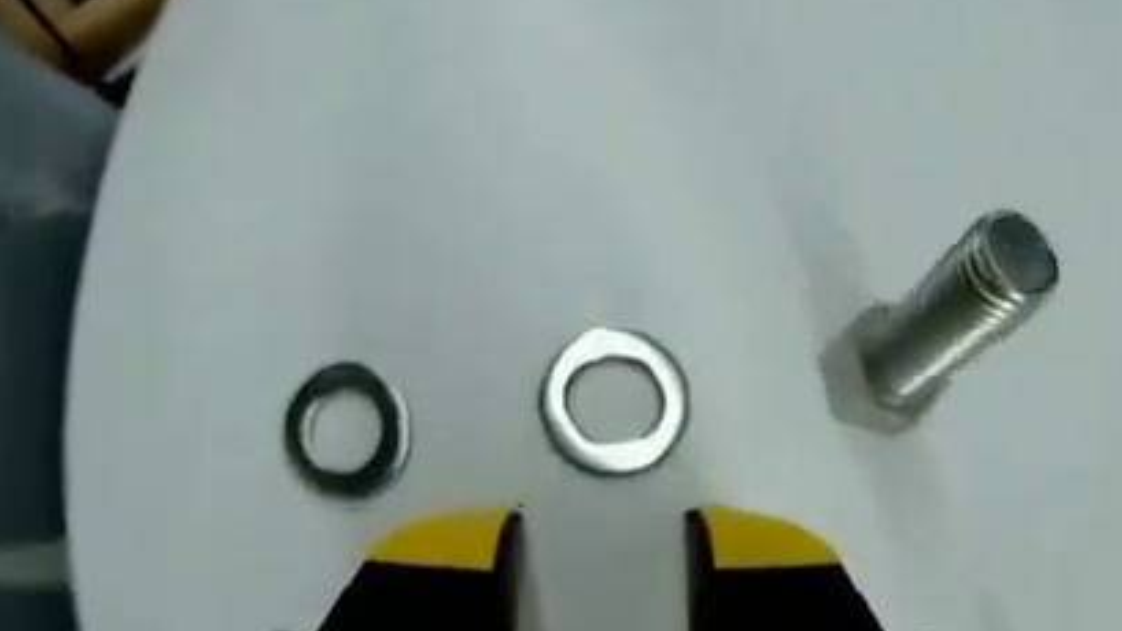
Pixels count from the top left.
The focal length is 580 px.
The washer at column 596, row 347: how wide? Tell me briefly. 0.035 metres or so.
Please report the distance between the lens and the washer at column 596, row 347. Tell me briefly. 0.140 metres or so.
